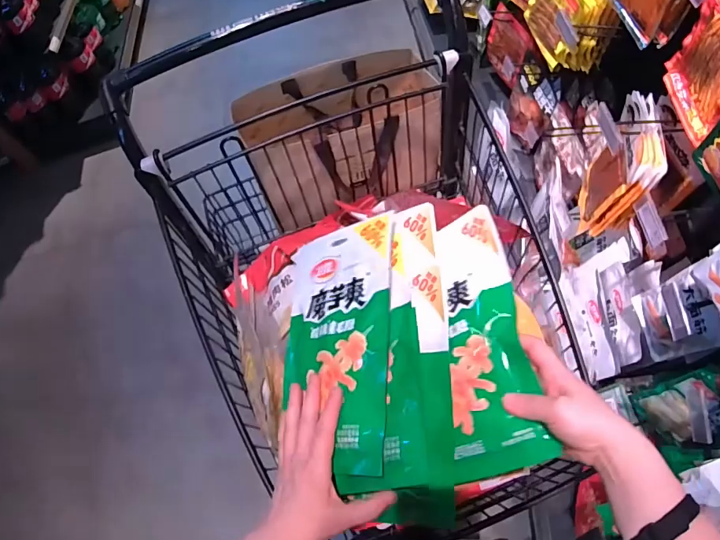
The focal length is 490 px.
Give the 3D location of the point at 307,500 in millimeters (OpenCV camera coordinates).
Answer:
(-47, 202, 392)

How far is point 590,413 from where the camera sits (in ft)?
1.167

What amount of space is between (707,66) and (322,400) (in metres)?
0.792

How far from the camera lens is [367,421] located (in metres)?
0.412

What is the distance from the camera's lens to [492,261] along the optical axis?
462mm

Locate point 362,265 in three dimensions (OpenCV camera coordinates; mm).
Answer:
(3, -5, 490)

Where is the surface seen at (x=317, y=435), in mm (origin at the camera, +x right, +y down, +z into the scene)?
(-39, 149, 421)

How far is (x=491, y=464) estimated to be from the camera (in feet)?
1.331

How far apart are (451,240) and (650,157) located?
504mm

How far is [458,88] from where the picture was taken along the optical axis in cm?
64.5

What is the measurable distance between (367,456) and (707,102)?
0.768 meters

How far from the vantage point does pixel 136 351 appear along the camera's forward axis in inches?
64.15

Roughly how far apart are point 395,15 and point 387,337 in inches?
78.67

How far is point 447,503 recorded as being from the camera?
0.413 metres

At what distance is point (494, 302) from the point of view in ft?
1.454

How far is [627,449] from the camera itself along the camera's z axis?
333 mm
